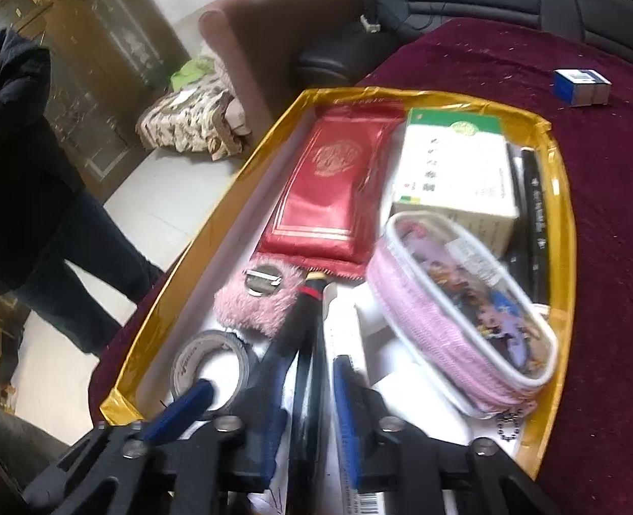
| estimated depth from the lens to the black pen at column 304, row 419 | 0.124 m |
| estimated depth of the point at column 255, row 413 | 0.082 m |
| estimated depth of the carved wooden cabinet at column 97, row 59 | 1.836 m |
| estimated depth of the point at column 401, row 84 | 0.332 m |
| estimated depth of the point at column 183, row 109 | 1.705 m |
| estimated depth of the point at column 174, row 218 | 1.753 m |
